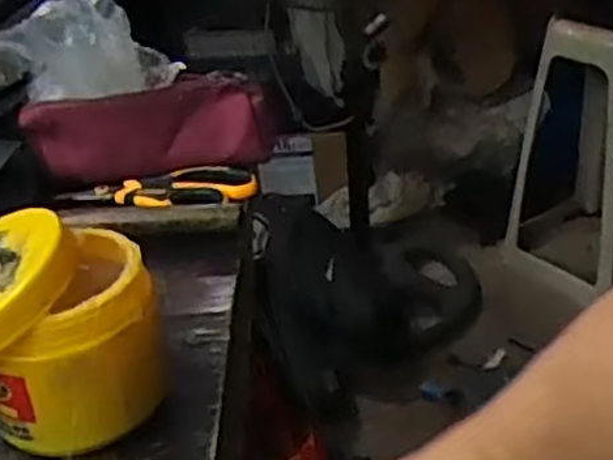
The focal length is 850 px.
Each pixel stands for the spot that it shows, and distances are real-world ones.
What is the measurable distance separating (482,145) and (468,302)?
46.2cm

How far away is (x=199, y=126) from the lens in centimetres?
72.2

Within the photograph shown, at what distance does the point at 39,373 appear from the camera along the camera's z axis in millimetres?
400

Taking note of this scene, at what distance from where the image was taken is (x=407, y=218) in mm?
2080

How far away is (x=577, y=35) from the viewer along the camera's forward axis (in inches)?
58.73

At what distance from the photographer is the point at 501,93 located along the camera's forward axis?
2.040 meters

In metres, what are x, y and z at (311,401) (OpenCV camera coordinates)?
(0.009, 0.292, 1.435)

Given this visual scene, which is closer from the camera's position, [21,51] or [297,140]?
[21,51]

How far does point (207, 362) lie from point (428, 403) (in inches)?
43.33

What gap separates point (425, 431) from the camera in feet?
5.009

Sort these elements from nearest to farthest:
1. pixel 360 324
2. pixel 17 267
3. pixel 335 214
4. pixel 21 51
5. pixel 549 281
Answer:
pixel 17 267
pixel 21 51
pixel 360 324
pixel 549 281
pixel 335 214

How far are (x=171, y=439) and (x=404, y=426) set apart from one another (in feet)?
3.706

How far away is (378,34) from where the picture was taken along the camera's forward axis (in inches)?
59.37

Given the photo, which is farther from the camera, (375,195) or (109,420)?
(375,195)

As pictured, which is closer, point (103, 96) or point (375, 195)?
point (103, 96)

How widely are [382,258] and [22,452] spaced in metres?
1.507

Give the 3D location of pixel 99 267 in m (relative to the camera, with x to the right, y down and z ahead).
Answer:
(-0.114, 0.021, 0.467)

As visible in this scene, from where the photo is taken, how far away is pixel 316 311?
1531mm

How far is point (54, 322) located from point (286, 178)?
5.778 ft

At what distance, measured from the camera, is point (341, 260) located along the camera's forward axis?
5.743 ft

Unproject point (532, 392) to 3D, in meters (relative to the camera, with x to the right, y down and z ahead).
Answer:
(0.083, 0.059, 0.308)

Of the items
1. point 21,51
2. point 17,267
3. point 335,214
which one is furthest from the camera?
point 335,214

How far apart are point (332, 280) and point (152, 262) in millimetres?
1069
